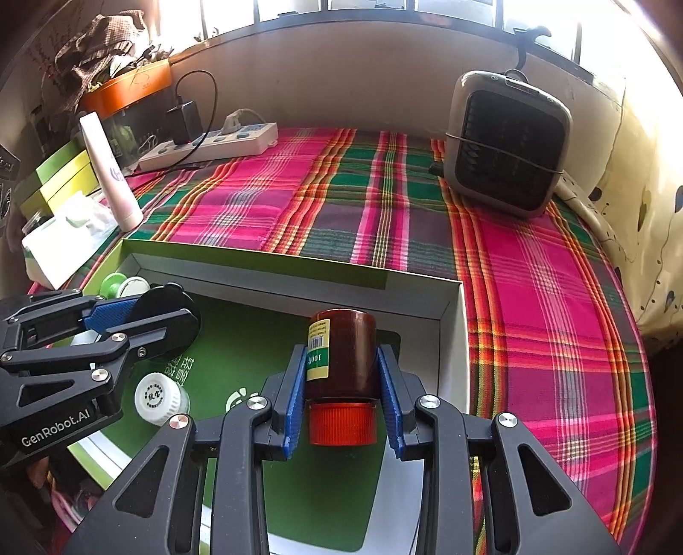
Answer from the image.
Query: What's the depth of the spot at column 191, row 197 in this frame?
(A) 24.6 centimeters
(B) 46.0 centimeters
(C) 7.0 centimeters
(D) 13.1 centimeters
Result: (A) 24.6 centimeters
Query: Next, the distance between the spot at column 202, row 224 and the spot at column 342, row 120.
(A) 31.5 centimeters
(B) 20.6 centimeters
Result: (A) 31.5 centimeters
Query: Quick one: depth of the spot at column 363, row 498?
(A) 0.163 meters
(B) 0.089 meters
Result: (B) 0.089 meters
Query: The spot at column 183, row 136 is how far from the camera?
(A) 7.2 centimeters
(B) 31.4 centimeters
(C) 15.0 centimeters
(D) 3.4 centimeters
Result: (B) 31.4 centimeters
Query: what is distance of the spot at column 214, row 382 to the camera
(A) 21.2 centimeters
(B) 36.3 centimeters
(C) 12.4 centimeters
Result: (C) 12.4 centimeters
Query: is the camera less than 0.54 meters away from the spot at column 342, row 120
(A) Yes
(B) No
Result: (A) Yes
